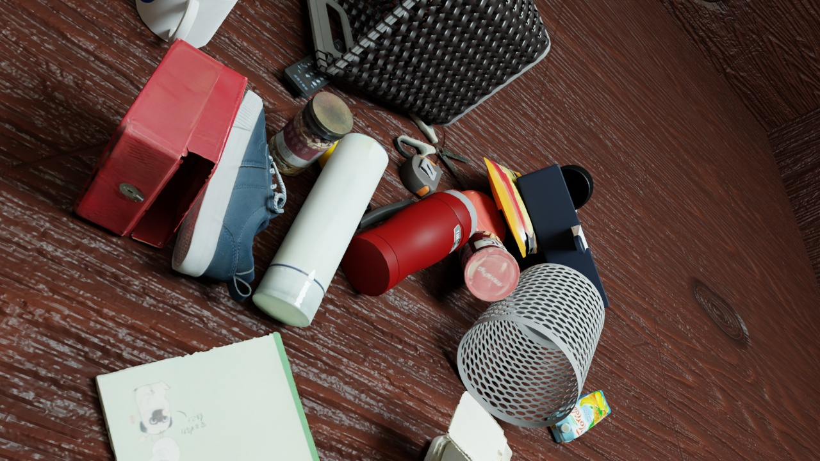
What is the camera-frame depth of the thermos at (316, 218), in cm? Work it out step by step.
Edges: (374, 139), (274, 318)
Real size across the view ≈ 22.8 cm
Size in the image = sqrt((374 - 274)^2 + (318 - 139)^2) = 205 px
Focal length ≈ 590 px
Depth = focal length * real size / size in the image = 590 * 22.8 / 205 = 65.6 cm
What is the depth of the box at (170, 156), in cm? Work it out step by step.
Edges: (217, 61), (115, 233)
Real size across the view ≈ 18.1 cm
Size in the image = sqrt((217 - 115)^2 + (233 - 61)^2) = 200 px
Depth = focal length * real size / size in the image = 590 * 18.1 / 200 = 53.4 cm
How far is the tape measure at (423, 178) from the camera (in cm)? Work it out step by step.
Edges: (402, 163), (436, 189)
Real size across the view ≈ 6.3 cm
Size in the image = sqrt((436 - 402)^2 + (189 - 163)^2) = 43 px
Depth = focal length * real size / size in the image = 590 * 6.3 / 43 = 86.4 cm
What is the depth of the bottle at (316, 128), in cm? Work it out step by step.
Edges: (274, 162), (344, 102)
Real size across the view ≈ 10.9 cm
Size in the image = sqrt((344 - 274)^2 + (162 - 102)^2) = 92 px
Depth = focal length * real size / size in the image = 590 * 10.9 / 92 = 69.9 cm
